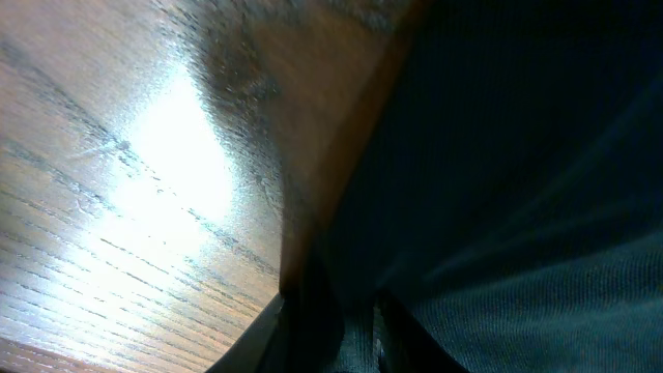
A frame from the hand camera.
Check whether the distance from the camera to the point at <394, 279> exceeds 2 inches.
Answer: Yes.
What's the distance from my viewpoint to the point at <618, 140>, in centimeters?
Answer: 6.3
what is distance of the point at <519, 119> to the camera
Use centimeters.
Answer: 6.0
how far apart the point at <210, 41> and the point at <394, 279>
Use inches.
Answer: 2.7
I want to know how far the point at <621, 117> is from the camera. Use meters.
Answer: 0.060
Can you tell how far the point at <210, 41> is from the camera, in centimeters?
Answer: 5.1
